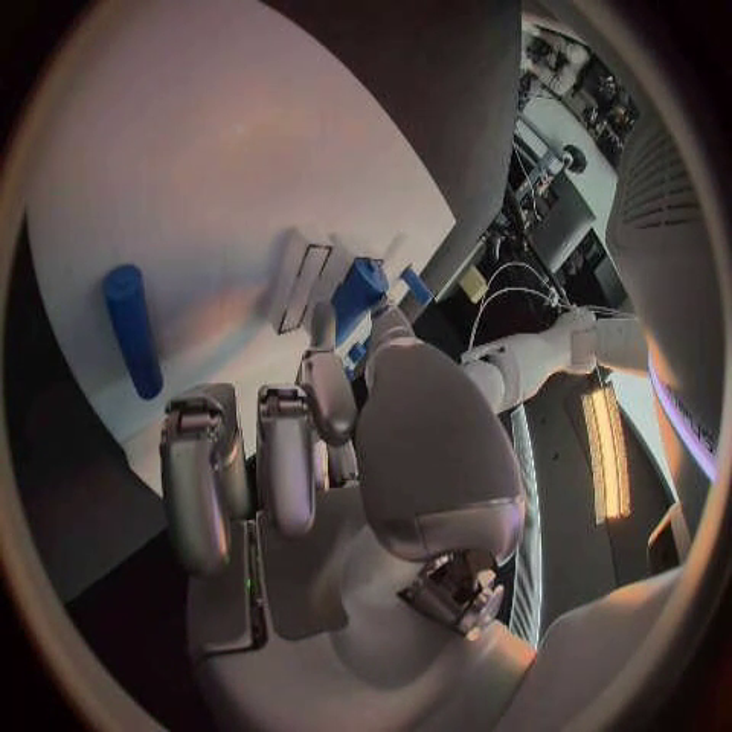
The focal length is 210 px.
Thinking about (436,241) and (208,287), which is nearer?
(208,287)

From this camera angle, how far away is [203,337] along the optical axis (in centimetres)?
9.3

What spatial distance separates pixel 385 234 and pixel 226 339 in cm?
14.3

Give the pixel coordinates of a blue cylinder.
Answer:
(133, 327)

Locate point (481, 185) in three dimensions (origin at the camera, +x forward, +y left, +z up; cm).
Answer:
(25.3, -19.4, 23.5)

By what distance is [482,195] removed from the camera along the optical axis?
0.294 meters

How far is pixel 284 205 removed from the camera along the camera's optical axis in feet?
0.271

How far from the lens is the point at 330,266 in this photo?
0.395 ft

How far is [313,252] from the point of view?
0.103 m

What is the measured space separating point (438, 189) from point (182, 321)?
232mm

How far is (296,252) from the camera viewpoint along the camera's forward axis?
0.334 ft

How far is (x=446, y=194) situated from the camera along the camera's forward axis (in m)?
0.195

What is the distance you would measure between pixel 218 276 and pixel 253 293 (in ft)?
0.087

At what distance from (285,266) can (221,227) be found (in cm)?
4.4

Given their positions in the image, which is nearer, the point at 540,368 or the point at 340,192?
the point at 340,192

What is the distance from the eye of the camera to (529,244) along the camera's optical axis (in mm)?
538

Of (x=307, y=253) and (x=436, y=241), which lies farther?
(x=436, y=241)

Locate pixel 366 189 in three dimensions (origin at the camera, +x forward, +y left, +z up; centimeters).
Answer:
(11.4, -0.3, 9.0)
